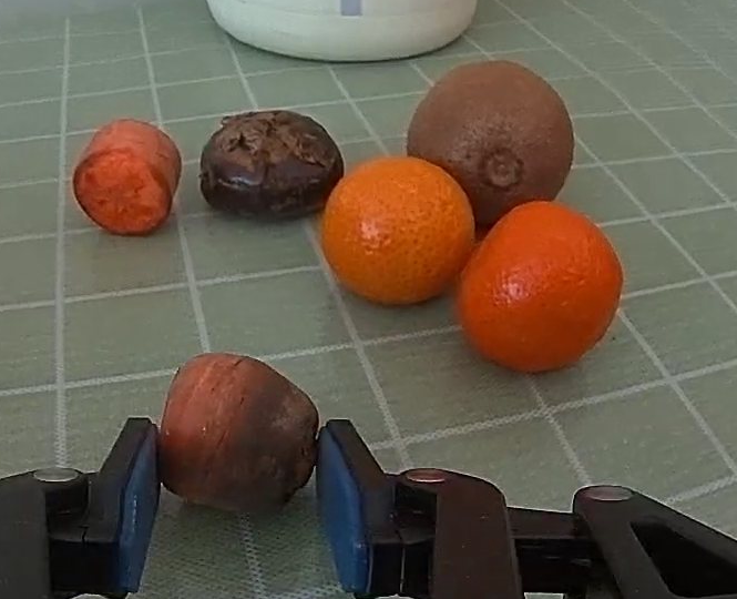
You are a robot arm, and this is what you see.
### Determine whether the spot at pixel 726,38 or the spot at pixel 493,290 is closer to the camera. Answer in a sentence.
I'd say the spot at pixel 493,290.

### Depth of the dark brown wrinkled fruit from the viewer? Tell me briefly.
Somewhere near 242 millimetres.

